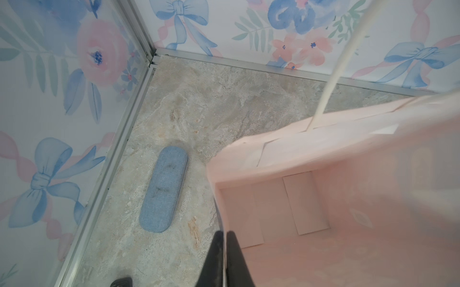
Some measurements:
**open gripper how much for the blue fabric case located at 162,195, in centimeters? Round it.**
6 cm.

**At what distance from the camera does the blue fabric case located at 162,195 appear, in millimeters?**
310 mm.

